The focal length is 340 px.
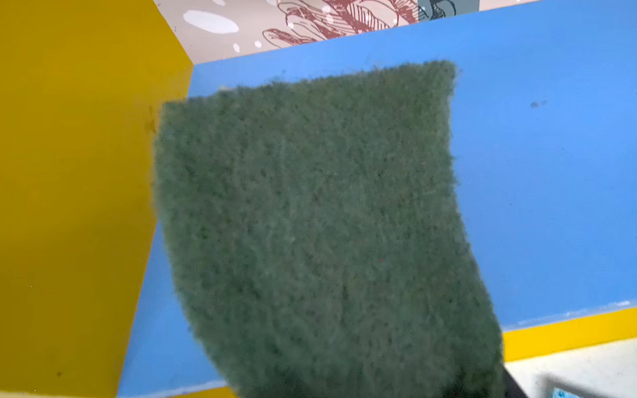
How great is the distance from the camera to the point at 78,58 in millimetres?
172

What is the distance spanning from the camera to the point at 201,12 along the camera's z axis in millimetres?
476

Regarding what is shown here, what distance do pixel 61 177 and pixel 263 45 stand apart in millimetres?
404

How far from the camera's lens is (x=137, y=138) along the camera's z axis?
0.199m

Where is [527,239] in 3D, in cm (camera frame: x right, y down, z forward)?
(9.6, 1.7, 14.4)

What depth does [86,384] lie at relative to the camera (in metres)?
0.153

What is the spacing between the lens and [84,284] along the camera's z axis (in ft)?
0.517

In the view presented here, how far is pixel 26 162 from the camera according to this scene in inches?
5.63

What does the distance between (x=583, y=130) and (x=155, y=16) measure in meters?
0.261

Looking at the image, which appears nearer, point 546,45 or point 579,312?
point 579,312

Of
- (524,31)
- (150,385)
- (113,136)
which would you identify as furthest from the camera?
(524,31)

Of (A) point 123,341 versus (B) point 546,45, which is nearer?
(A) point 123,341

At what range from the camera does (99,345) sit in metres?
0.160

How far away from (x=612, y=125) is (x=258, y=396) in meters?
0.203

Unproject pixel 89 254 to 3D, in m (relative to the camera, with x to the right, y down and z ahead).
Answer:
(-0.089, 0.020, 0.162)

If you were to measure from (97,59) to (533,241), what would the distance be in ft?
0.715

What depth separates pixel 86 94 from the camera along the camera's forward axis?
0.568ft

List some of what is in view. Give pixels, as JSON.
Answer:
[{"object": "dark-green wavy sponge", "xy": [321, 226]}]
